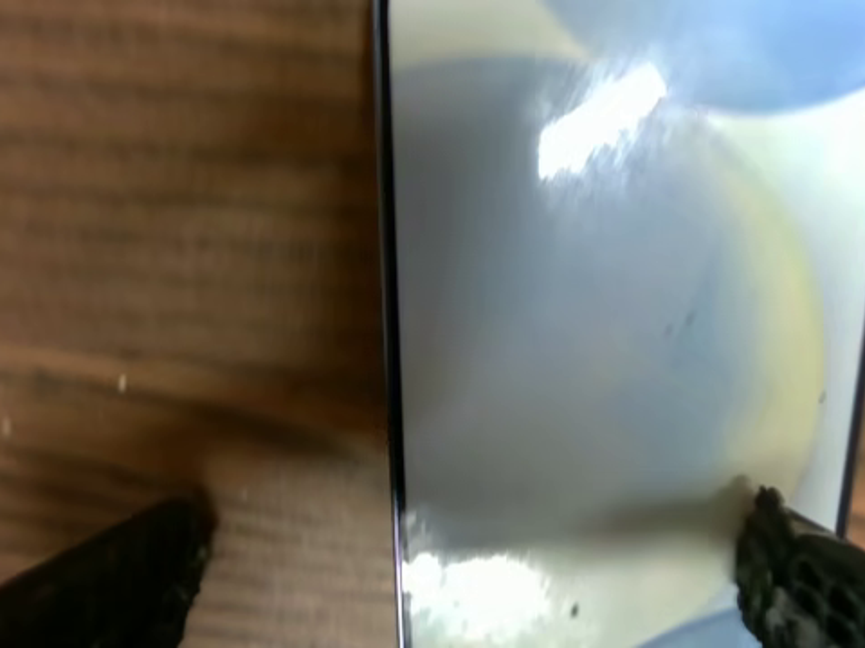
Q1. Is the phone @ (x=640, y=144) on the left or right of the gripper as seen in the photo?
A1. right

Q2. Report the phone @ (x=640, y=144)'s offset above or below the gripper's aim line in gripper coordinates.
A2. 5.9 centimeters up

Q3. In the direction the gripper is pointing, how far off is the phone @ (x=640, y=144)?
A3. around 1.3 centimeters

